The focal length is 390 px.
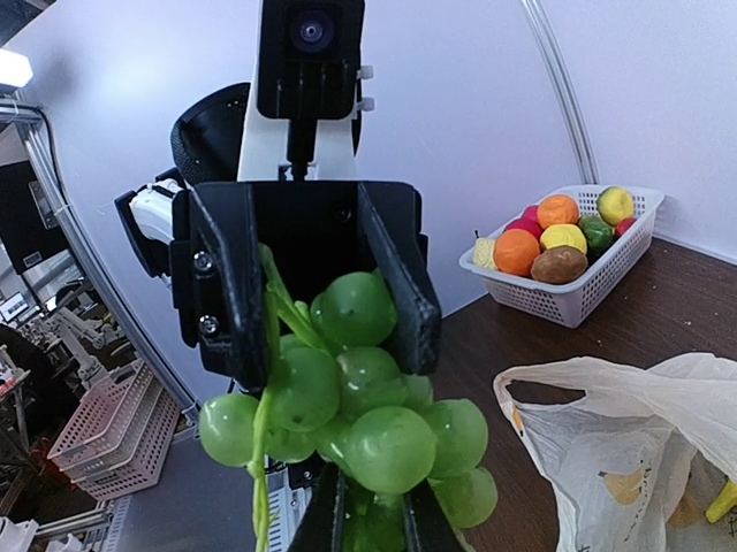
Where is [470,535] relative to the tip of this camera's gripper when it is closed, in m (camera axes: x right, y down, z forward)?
(0.099, 0.219, 0.245)

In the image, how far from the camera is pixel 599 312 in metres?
0.545

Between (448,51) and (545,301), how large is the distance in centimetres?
49.1

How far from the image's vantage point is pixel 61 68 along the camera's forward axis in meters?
0.480

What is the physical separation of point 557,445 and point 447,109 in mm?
605

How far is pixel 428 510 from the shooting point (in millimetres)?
69

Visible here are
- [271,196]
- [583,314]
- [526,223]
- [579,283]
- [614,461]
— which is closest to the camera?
[271,196]

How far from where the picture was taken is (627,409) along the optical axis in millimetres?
254

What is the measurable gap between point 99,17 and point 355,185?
725 mm

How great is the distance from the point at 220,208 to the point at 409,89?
2.126 feet

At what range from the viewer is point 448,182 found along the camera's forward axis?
2.394ft

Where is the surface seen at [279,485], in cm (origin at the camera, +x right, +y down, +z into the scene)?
(-13.9, 31.1, 50.4)

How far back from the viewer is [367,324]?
97 millimetres

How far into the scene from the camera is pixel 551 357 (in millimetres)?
519

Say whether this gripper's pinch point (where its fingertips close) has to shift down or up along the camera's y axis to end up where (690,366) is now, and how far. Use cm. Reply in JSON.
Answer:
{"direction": "down", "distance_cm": 2.1}

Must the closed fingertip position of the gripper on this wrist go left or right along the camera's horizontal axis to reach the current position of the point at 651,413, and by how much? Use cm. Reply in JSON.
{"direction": "right", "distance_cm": 21.2}

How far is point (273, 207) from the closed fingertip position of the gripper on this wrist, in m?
0.097

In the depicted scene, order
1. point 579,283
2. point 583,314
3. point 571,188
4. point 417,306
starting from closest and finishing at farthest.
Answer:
1. point 417,306
2. point 579,283
3. point 583,314
4. point 571,188

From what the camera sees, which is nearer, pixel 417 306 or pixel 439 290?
pixel 417 306

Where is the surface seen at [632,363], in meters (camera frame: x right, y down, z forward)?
(0.340, 0.119, 0.427)

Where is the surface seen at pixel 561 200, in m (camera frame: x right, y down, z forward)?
(0.317, -0.124, 0.603)

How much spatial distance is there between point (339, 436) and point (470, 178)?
0.717m

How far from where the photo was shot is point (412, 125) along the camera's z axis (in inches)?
26.81

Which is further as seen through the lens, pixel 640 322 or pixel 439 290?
pixel 439 290

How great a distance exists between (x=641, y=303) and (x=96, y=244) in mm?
945

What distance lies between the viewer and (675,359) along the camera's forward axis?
0.257 m

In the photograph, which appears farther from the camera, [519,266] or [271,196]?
[519,266]
